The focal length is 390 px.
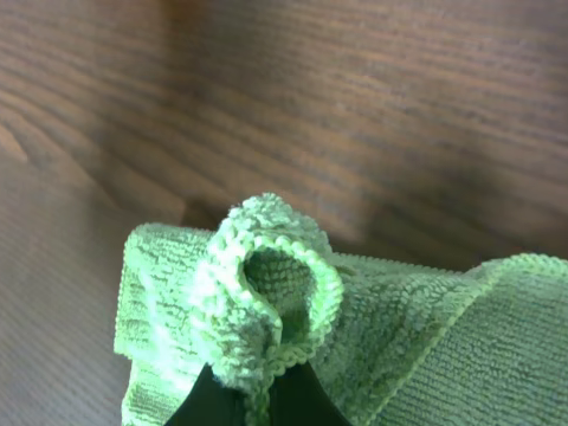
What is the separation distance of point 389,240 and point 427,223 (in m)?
0.016

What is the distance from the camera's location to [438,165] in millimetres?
159

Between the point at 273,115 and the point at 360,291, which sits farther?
the point at 273,115

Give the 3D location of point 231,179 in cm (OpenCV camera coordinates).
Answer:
(-2.5, -1.6, 18.1)

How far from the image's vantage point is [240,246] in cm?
8.1

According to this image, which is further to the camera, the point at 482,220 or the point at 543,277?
the point at 482,220

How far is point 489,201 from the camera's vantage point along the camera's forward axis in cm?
15.1

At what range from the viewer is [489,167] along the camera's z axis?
0.154m

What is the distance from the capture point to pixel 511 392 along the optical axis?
0.119 m

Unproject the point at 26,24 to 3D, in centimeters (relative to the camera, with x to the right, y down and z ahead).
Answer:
(-17.7, -13.0, 24.7)

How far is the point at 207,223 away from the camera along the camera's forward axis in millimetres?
179

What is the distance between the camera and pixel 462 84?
0.164m

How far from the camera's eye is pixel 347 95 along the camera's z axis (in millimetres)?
175

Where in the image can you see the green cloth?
(265,290)

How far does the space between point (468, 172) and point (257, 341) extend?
0.381ft

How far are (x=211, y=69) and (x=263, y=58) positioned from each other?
2.9 centimetres

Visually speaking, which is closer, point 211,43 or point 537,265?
point 537,265

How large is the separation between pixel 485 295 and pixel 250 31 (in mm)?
161
